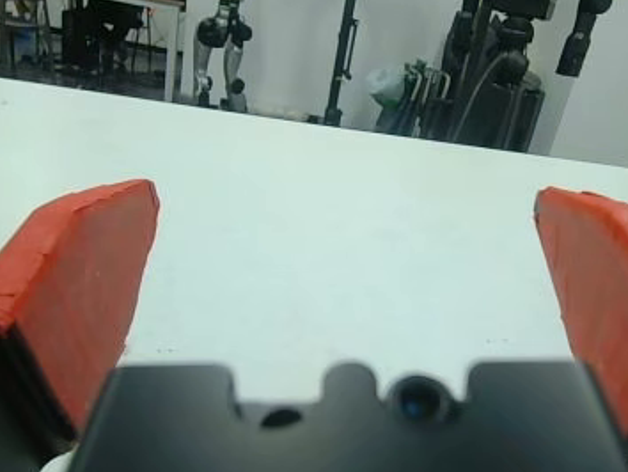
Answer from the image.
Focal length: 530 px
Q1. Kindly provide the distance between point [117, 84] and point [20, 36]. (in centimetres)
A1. 55.1 centimetres

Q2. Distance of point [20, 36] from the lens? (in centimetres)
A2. 302.0 centimetres

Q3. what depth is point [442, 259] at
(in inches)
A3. 13.8 inches

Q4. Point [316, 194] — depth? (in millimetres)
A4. 435 millimetres

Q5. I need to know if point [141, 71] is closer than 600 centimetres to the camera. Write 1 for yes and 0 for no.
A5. 1

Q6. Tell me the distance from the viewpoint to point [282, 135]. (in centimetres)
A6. 61.2 centimetres

